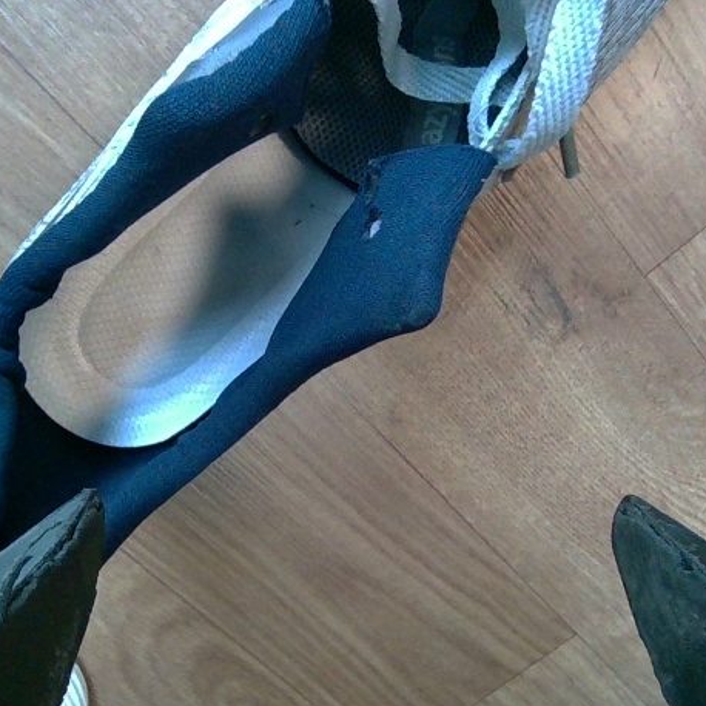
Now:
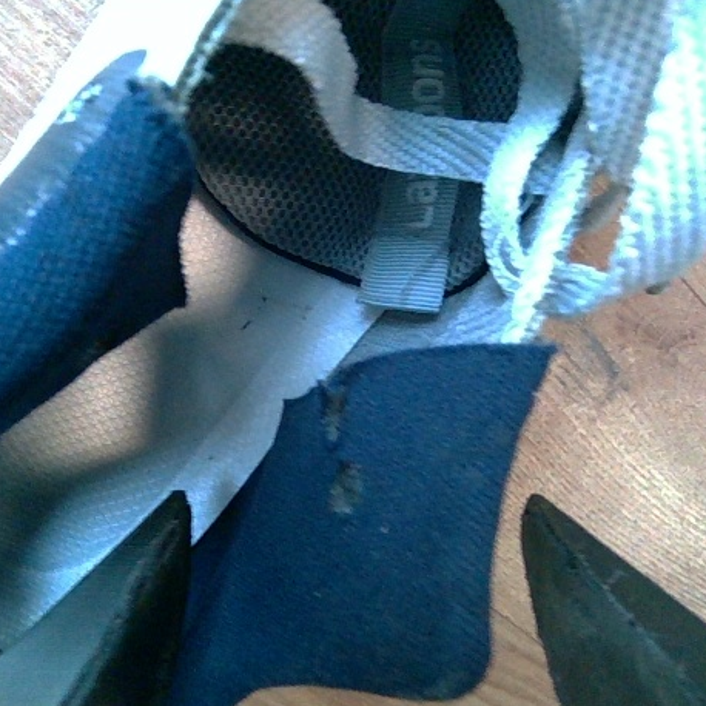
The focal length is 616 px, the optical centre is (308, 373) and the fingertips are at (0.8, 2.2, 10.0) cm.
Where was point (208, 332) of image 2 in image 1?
[268, 224]
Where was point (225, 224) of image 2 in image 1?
[293, 148]
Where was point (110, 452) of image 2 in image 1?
[180, 304]
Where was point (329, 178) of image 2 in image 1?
[373, 115]
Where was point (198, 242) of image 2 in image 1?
[270, 159]
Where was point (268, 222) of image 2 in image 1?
[324, 145]
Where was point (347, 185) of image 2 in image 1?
[385, 122]
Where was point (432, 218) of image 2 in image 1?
[441, 139]
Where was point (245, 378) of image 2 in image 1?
[292, 262]
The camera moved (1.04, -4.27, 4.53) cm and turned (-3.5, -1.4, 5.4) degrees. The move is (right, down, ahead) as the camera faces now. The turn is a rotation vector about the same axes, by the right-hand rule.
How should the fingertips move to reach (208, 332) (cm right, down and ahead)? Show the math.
Same point in image 1: (268, 224)
Lens distortion: small
With the camera's turn undone = (268, 224) rotated by (3.5, 1.4, -5.4) degrees = (267, 188)
Shift in y = 188 - 332 = -144 px
Pixels from centre = 188 - 373 = -185 px
Depth = (focal length * move down - pixels from centre * move ahead) / shift = (616 * (-4.27) - (-185) * 4.53) / (-144) = (-2630.32 - (-838.05)) / (-144) = -1792.27 / (-144) = 12.4 cm
Right of the camera = (x - centre x) * depth / focal length = (208 - 308) * 12.4 / 616 = -2.0 cm
Down from the camera = (y - centre y) * depth / focal length = (332 - 373) * 12.4 / 616 = -0.8 cm
Offset = (right, down, depth) - fingertips = (-2.0, -0.8, 12.4) - (0.8, 2.2, 10.0) = (-2.8, -3.0, 2.4) cm
Would the fingertips close on that exact spot? no
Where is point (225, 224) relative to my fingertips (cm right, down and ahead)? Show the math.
Same point in image 1: (293, 148)
Lens distortion: small
With the camera's turn undone = (293, 148) rotated by (3.5, 1.4, -5.4) degrees = (284, 106)
Shift in y = 106 - 224 = -118 px
Pixels from centre = 106 - 373 = -267 px
Depth = (focal length * move down - pixels from centre * move ahead) / shift = (616 * (-4.27) - (-267) * 4.53) / (-118) = (-2630.32 - (-1209.51)) / (-118) = -1420.81 / (-118) = 12.0 cm
Right of the camera = (x - centre x) * depth / focal length = (225 - 308) * 12.0 / 616 = -1.6 cm
Down from the camera = (y - centre y) * depth / focal length = (224 - 373) * 12.0 / 616 = -2.9 cm
Offset = (right, down, depth) - fingertips = (-1.6, -2.9, 12.0) - (0.8, 2.2, 10.0) = (-2.4, -5.1, 2.0) cm
Would the fingertips close on that exact spot? no
